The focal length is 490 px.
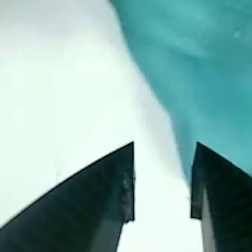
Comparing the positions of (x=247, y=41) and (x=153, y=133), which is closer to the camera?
(x=247, y=41)

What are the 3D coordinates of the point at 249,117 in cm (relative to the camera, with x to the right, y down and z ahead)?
(4.0, -0.3, 15.8)

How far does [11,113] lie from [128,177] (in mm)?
83

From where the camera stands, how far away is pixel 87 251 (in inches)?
3.77

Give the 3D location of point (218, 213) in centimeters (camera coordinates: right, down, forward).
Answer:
(2.0, 1.9, 10.7)

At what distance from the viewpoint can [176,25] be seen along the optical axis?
14.9 centimetres

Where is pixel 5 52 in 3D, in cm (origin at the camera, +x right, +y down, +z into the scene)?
(-4.3, -2.7, 18.1)

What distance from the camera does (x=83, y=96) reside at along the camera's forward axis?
18.6cm

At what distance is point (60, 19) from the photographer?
0.559 ft

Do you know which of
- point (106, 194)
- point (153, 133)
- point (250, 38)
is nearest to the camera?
point (106, 194)

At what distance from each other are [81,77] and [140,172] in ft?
0.153

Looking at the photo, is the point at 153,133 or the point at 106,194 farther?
the point at 153,133

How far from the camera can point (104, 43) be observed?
0.566 feet

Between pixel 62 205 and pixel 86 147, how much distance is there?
8.7 centimetres

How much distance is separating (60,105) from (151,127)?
35 mm

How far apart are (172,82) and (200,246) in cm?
8.9

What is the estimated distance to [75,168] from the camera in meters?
0.205

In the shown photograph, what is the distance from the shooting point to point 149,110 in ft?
0.604

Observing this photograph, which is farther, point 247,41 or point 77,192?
point 247,41

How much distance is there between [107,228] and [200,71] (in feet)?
0.219

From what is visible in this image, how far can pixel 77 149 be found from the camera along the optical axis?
199mm

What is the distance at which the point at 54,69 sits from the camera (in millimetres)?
182

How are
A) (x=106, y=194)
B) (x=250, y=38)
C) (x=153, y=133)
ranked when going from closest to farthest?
(x=106, y=194)
(x=250, y=38)
(x=153, y=133)
